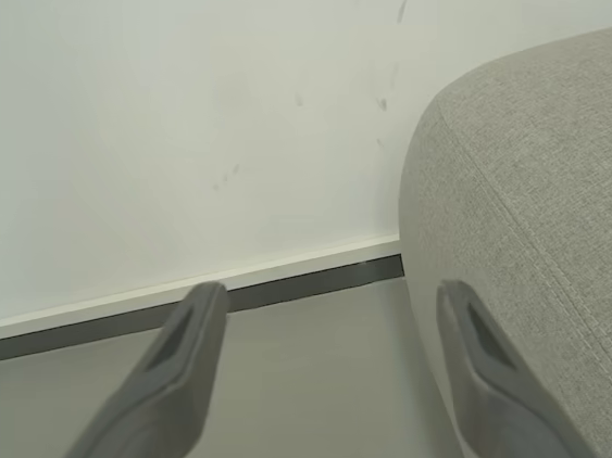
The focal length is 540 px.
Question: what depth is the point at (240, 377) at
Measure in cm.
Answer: Looks like 65.8 cm.

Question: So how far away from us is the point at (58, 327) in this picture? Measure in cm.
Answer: 73.9 cm, roughly.

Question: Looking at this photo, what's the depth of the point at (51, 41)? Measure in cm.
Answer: Close to 54.6 cm.

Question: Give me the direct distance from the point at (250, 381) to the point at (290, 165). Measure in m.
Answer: It comes to 0.268 m.

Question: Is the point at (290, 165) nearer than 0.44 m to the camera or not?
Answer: No.

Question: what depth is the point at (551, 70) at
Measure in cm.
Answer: Around 36.4 cm.

